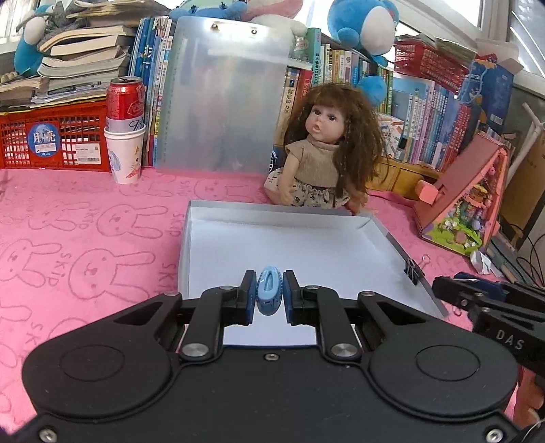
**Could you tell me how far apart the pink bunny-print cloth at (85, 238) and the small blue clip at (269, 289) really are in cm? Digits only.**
27.8

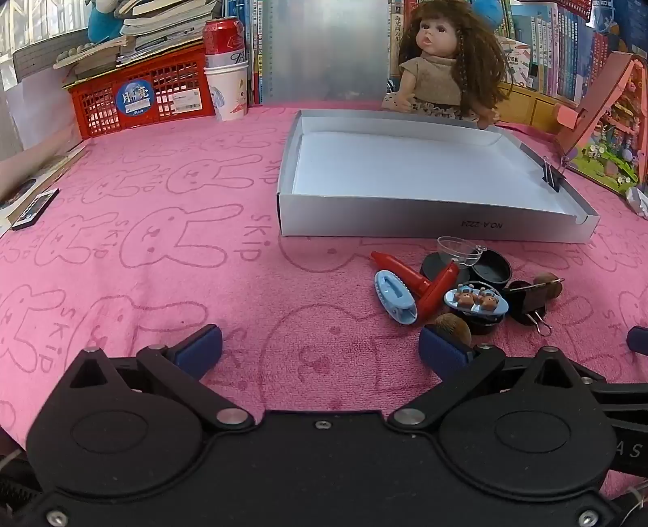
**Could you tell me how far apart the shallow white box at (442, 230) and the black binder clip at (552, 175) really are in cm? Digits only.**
19.9

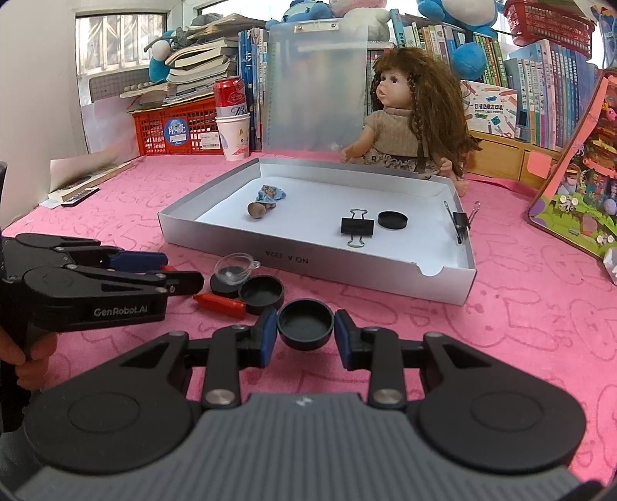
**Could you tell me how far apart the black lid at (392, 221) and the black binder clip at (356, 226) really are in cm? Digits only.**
4.7

